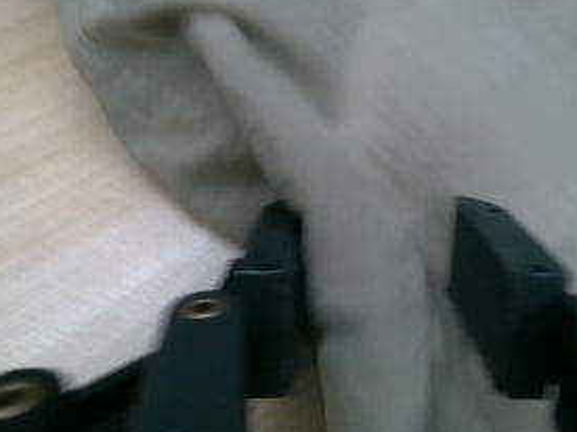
direct distance the trousers located at [364, 271]–the point at [244, 139] = 0.040 meters
less depth (the point at [166, 414] vs the point at [166, 118]) = the point at [166, 414]
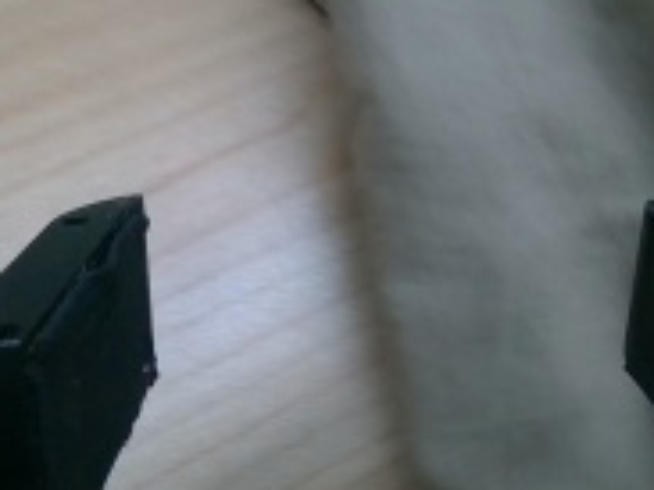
direct distance the fabric located at [630, 48]–the point at [612, 434] = 0.091 meters
less depth (the point at [276, 166] vs the point at [612, 434]) = the point at [612, 434]
